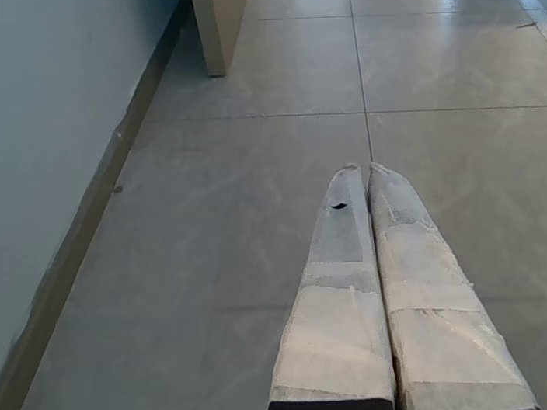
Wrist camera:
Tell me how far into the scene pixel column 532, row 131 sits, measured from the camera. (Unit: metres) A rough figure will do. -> 1.2 m
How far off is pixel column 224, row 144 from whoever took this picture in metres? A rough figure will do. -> 1.3 m
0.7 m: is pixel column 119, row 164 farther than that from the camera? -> Yep
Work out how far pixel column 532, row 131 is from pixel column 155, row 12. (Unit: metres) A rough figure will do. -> 1.1 m
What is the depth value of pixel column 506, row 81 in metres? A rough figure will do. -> 1.4 m
